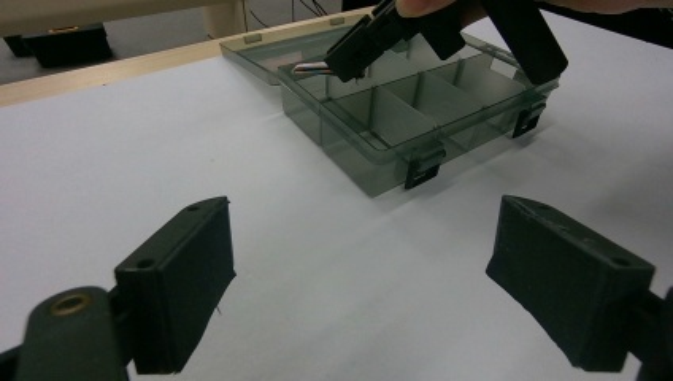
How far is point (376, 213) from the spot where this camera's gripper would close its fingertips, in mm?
110

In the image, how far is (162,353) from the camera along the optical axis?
2.60 inches

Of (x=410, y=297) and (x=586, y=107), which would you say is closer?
(x=410, y=297)

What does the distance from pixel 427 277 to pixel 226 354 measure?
109 millimetres

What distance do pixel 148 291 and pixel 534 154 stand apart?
29.1cm

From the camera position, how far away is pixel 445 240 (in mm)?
208

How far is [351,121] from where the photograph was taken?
0.255 metres

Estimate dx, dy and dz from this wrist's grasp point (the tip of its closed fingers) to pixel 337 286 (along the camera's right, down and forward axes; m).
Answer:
(-0.009, 0.044, 0.070)

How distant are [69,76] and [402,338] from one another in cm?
43.1

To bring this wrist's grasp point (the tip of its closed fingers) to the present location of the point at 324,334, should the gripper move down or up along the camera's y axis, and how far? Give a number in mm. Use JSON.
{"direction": "down", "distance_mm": 62}

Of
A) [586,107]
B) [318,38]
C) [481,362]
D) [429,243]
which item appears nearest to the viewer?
[481,362]

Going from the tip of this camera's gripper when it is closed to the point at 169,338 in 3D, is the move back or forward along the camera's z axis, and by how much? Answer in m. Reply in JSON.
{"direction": "back", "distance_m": 0.047}

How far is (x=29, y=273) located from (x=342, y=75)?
0.218m

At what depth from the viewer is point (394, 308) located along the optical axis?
17.5 cm

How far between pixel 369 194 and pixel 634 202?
0.620ft

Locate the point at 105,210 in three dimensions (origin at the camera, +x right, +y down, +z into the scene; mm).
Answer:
(-143, 13, 212)

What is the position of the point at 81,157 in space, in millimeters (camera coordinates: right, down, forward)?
(-182, -23, 246)

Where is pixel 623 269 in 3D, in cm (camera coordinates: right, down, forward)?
(5.2, 1.4, 6.2)

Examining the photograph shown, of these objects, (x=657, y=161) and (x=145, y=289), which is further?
(x=657, y=161)

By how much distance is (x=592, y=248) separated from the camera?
0.069m

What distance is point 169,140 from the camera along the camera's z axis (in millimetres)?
266

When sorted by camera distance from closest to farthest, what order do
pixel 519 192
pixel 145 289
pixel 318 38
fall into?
1. pixel 145 289
2. pixel 519 192
3. pixel 318 38

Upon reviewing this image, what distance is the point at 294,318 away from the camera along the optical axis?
0.169m

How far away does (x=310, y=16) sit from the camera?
2186 mm

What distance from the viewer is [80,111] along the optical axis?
0.288 metres

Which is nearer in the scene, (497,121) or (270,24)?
(497,121)

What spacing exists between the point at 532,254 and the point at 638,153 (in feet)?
0.952
